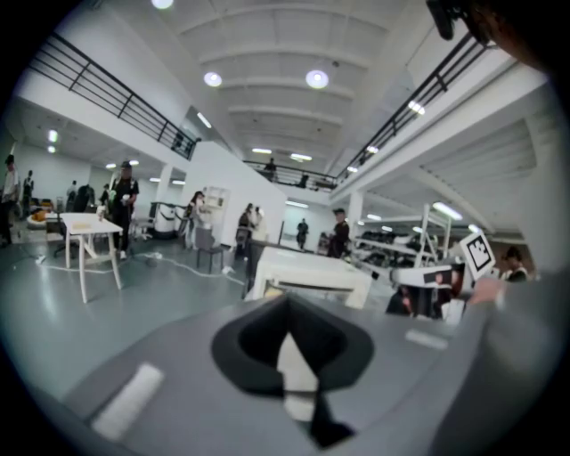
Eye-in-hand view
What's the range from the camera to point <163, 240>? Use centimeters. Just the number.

310

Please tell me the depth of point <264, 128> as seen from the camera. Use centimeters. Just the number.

606

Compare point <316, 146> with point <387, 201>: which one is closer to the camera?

point <387, 201>

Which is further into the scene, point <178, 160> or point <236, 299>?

point <178, 160>

